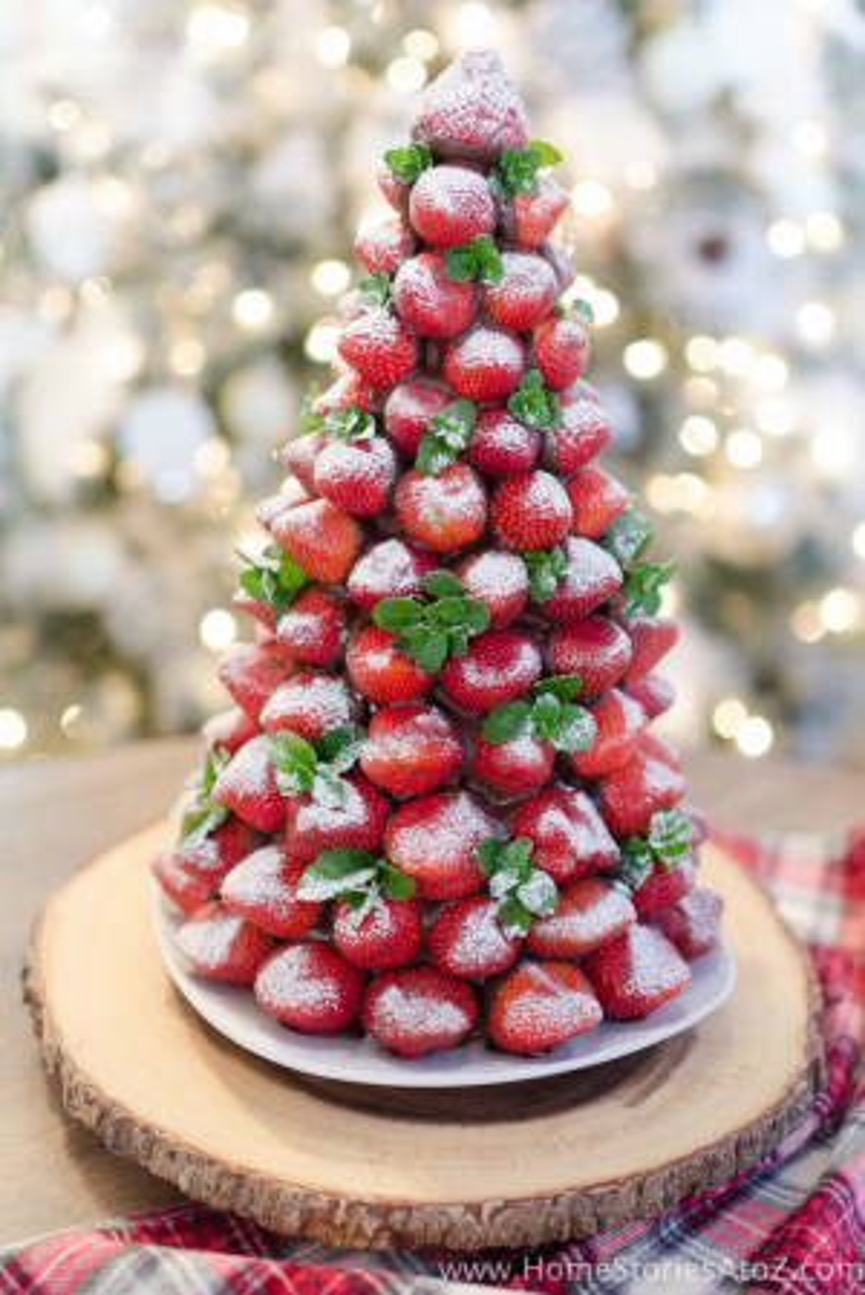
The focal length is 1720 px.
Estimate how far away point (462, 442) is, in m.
0.604
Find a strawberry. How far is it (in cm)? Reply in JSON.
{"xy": [543, 1008], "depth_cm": 59.9}
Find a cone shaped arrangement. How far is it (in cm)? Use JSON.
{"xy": [448, 656], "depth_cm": 61.4}
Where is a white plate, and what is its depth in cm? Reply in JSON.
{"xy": [431, 1065], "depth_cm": 59.9}
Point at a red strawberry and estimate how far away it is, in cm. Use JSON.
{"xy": [474, 105], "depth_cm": 60.5}
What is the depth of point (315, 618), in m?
0.629
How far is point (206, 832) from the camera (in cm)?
65.3
